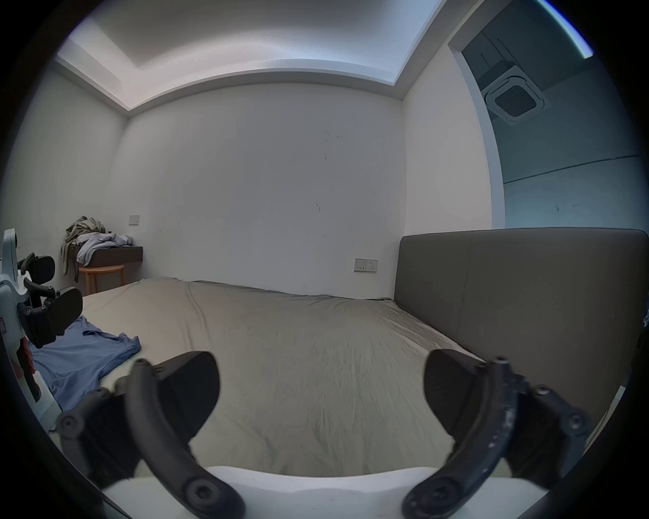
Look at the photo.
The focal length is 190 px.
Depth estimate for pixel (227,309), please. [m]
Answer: 0.89 m
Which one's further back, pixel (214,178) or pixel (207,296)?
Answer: Pixel (214,178)
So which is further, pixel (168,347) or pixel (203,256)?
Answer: Pixel (203,256)
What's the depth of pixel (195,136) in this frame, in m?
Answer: 1.21 m
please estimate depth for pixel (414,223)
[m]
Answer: 1.26 m
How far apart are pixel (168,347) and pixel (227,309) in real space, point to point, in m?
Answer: 0.44 m
